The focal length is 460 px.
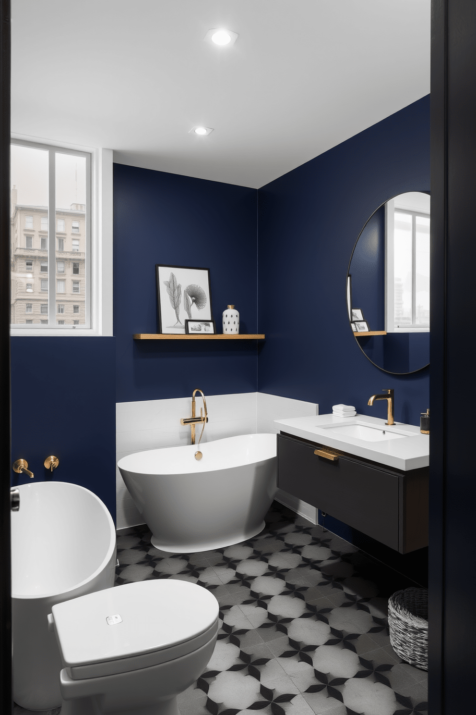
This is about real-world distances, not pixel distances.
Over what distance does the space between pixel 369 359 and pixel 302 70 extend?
163cm

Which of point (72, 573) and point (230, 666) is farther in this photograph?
point (72, 573)

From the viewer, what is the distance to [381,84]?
7.64 feet

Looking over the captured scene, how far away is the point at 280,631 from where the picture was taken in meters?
2.13

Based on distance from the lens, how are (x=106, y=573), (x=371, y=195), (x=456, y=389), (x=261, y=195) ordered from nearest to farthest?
1. (x=456, y=389)
2. (x=106, y=573)
3. (x=371, y=195)
4. (x=261, y=195)

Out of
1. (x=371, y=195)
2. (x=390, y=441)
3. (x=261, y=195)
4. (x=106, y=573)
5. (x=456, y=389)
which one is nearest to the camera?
(x=456, y=389)

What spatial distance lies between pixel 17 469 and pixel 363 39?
2735 mm

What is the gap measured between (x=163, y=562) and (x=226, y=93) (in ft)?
8.83

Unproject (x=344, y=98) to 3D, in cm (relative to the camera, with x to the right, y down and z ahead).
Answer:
(57, -139, 246)

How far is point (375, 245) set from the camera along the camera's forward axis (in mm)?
2803

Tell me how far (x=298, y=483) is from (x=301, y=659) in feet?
2.92

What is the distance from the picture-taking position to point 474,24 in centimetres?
82

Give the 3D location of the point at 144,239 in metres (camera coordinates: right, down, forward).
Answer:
(-0.72, -0.90, 3.50)

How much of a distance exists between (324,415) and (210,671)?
1607mm

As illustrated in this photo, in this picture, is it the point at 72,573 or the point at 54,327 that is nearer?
the point at 72,573

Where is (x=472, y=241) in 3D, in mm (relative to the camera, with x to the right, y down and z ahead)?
(431, -213, 841)

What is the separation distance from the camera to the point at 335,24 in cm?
189

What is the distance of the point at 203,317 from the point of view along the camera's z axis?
12.2 feet

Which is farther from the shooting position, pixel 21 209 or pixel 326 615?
pixel 21 209

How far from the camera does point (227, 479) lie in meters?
2.87

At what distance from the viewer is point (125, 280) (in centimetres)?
343

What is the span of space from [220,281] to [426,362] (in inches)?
76.5

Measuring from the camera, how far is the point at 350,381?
3066 mm
